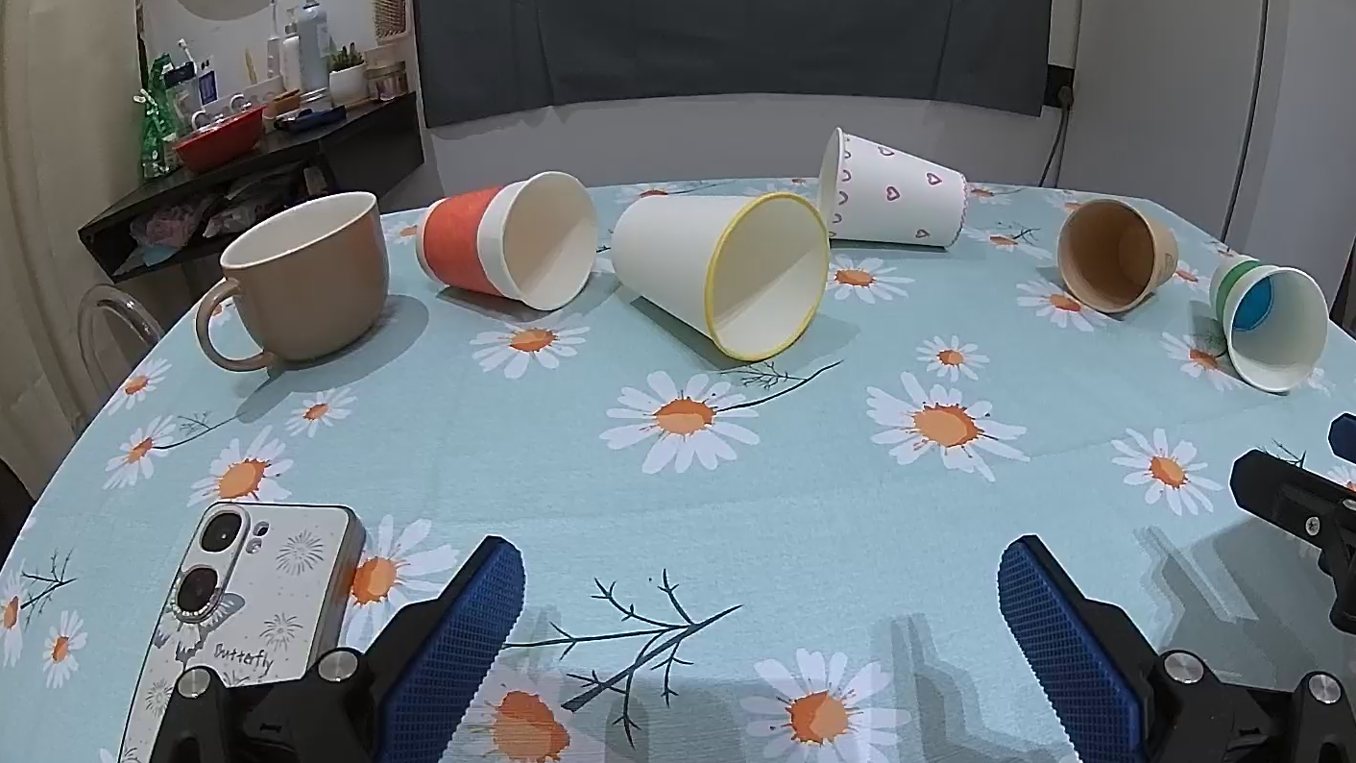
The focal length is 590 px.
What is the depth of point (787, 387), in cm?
25.2
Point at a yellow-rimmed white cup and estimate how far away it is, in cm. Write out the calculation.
Pixel: (740, 268)
Endpoints: (621, 280), (826, 275)
Size in pixels = √((826 − 621)² + (280 − 275)²) = 205 px
True size ≈ 10.1 cm
Depth = focal length × true size / size in pixels = 590 × 10.1 / 205 = 29.1 cm
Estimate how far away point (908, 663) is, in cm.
14.7
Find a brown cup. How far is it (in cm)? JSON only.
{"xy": [1120, 255], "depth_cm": 34.7}
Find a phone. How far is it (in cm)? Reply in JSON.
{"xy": [281, 563], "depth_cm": 14.0}
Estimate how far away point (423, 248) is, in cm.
29.7
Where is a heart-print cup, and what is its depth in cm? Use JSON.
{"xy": [874, 190], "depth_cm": 34.9}
